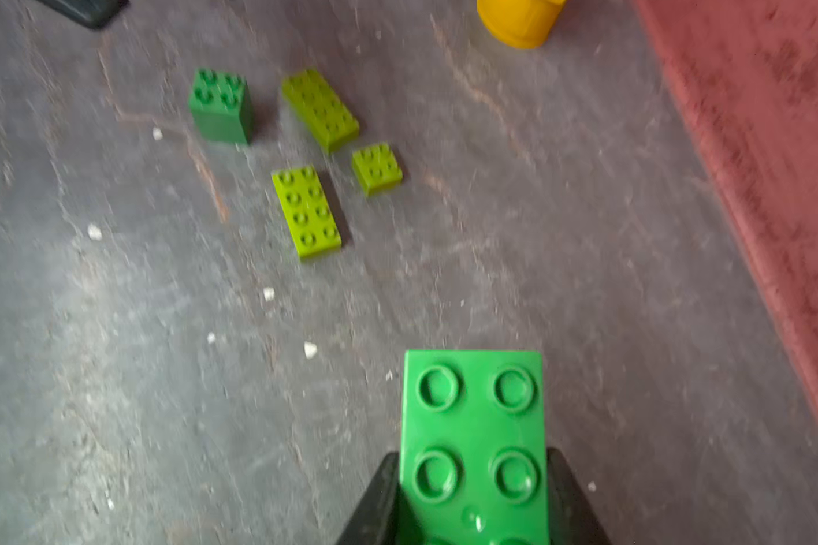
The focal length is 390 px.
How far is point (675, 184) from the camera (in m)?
0.452
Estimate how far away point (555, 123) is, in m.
0.423
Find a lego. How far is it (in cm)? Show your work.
Position in the image: (475, 530)
Edges: (399, 480), (545, 480)
Apparent size = 545 - 399 = 146 px
Physical size: about 3.0 cm
Depth = focal length * physical size / apparent size = 390 * 3.0 / 146 = 8.0 cm
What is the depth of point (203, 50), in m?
0.324
